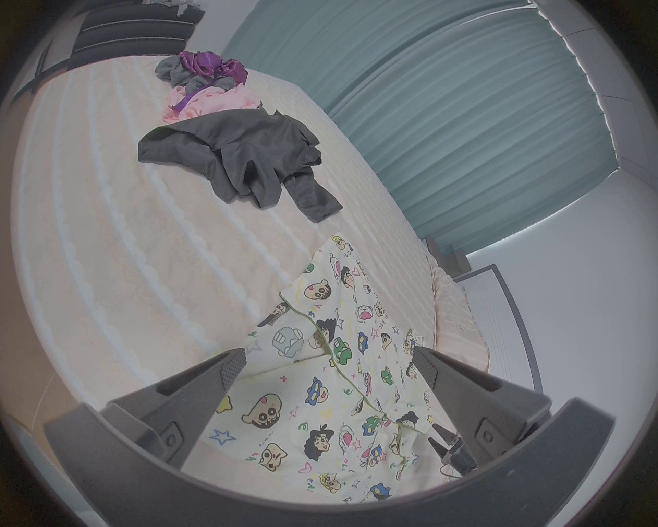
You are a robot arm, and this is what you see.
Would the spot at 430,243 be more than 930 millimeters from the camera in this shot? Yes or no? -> yes
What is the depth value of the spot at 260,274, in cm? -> 26.3 centimeters
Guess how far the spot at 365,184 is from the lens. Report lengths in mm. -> 821 millimeters
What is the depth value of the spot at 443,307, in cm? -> 80.1 centimeters
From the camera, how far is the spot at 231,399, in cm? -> 13.7 centimeters
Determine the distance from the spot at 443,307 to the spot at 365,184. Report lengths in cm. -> 73.7 centimeters
